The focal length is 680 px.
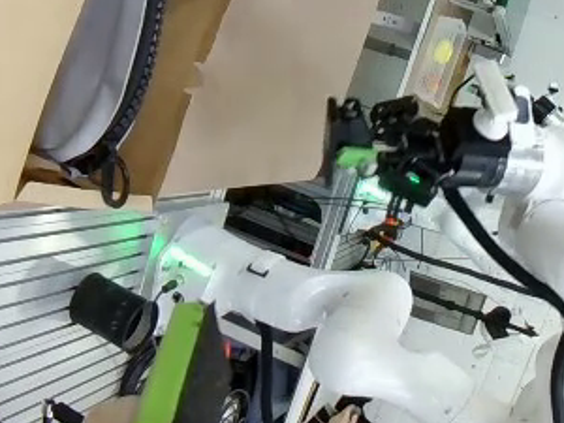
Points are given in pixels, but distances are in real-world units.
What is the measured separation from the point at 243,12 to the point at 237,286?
48.3 centimetres

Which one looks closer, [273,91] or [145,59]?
[145,59]

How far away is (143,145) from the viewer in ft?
1.941

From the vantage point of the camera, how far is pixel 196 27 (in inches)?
22.46

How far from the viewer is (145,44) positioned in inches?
18.24

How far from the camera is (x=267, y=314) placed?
3.564 feet

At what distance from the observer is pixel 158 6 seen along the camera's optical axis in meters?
0.461

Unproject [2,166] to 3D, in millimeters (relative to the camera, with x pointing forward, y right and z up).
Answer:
(386, -167, 23)

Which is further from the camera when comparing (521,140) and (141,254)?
(141,254)

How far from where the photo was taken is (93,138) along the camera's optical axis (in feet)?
1.552

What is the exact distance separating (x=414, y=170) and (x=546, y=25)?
127.88 inches

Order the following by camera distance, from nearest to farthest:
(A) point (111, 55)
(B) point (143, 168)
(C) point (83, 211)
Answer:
(A) point (111, 55) → (B) point (143, 168) → (C) point (83, 211)

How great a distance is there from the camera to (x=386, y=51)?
2087mm

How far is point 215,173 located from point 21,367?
0.376 meters

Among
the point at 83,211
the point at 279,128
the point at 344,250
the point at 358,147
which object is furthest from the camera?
the point at 344,250

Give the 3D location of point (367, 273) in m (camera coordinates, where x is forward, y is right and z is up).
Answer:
(1.113, 0.138, -0.103)

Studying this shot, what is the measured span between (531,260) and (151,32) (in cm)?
49.9

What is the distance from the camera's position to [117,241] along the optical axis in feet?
3.253

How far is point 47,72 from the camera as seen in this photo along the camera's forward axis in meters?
0.393

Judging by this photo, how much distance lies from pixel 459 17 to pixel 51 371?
166.3 centimetres

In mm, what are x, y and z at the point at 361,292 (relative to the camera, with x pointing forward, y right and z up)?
(1060, 123, -127)

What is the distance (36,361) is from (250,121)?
449mm
